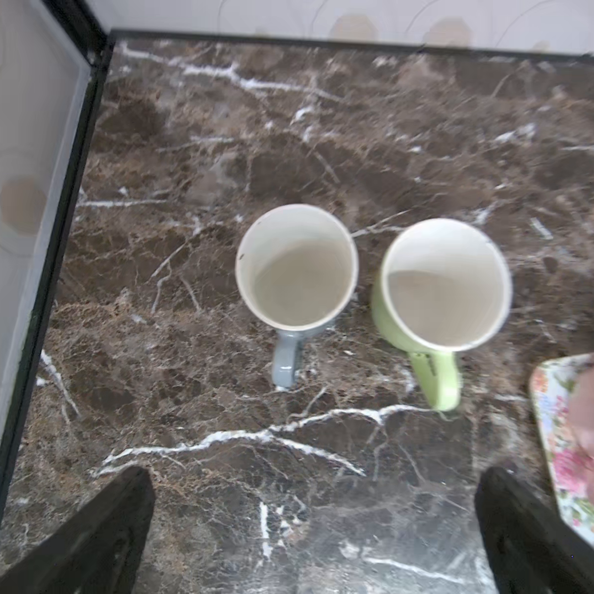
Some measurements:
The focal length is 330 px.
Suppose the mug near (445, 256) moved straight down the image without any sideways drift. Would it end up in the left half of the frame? no
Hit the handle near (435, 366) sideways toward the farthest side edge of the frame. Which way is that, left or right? left
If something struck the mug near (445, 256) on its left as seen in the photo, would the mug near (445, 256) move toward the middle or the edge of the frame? the edge
